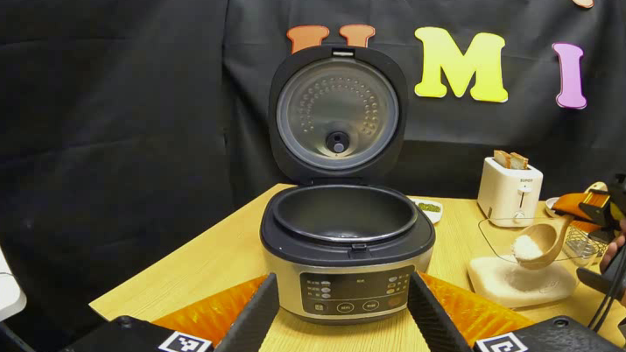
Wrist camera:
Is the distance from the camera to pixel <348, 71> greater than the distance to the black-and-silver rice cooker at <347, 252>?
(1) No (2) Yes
2
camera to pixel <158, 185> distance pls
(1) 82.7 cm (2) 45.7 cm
1
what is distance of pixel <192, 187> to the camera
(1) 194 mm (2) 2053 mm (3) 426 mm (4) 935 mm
4
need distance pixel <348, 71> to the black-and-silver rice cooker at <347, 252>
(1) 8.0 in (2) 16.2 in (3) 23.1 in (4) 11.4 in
4
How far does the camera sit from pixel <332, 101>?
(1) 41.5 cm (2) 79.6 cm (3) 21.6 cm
1
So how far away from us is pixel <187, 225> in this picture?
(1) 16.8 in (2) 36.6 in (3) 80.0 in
2
